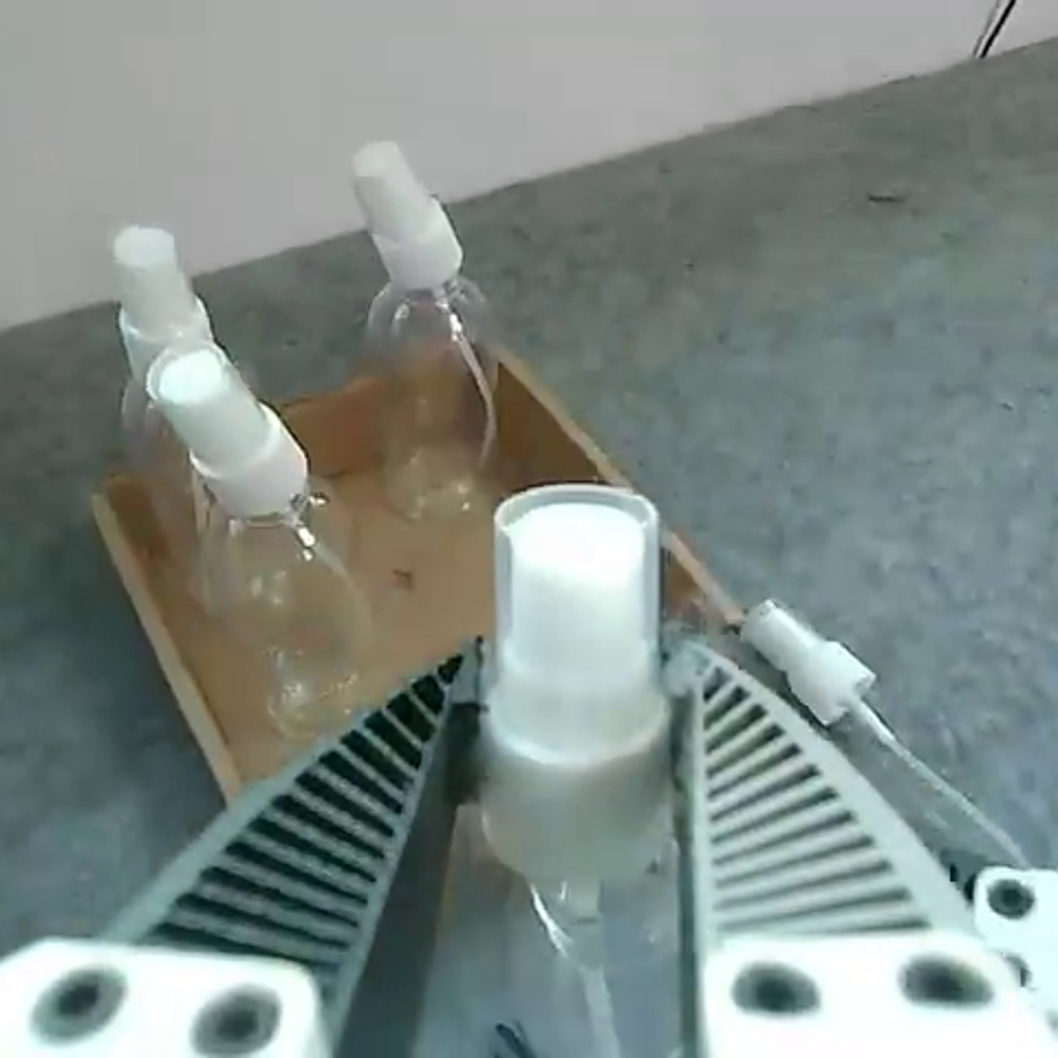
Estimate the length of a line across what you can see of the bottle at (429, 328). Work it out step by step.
Actual size ≈ 4.0 cm
Opposite edges: (366, 334), (489, 323)
Size in pixels = sqrt((489 - 366)^2 + (334 - 323)^2) = 123 px
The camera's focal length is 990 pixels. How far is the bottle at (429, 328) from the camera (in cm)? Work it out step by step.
Distance = focal length * actual size / size in pixels = 990 * 4.0 / 123 = 32.2 cm
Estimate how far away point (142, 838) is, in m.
0.29
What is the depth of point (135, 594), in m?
0.30
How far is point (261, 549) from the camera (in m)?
0.25
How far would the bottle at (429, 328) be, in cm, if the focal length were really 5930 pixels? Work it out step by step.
Distance = focal length * actual size / size in pixels = 5930 * 4.0 / 123 = 192.8 cm
